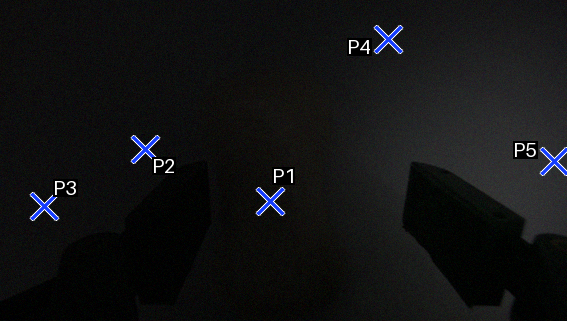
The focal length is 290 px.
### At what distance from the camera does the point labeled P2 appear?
5.1 inches

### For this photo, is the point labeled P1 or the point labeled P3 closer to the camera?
the point labeled P1

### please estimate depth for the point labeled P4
5.3 inches

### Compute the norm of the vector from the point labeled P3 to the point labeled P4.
6.8 inches

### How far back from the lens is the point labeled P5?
5.2 inches

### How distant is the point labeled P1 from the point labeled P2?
2.7 inches

